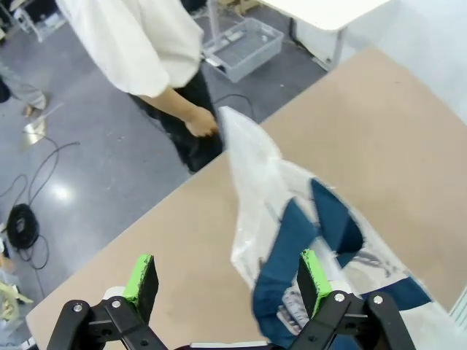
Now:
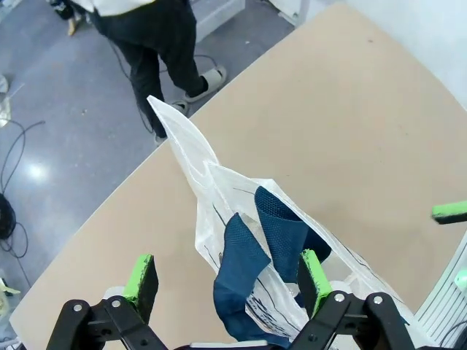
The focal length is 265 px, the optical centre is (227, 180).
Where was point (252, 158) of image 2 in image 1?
hidden
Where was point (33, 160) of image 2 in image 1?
[63, 179]
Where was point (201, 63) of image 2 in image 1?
[237, 102]
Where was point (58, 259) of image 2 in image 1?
[91, 264]
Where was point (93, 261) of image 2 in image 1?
[127, 268]
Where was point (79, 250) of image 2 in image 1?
[114, 257]
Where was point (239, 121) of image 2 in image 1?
[279, 151]
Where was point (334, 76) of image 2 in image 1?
[365, 114]
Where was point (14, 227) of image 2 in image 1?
[36, 238]
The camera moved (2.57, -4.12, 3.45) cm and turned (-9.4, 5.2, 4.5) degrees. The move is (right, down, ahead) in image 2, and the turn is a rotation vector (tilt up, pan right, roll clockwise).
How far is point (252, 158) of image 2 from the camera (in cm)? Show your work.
Match in image 1: hidden, so can't triangulate
Depth by eye ≈ 45.2 cm
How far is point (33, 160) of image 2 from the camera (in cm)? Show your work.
Match in image 1: (63, 179)
Lens distortion: too large to triangulate
Depth by eye ≈ 148.3 cm
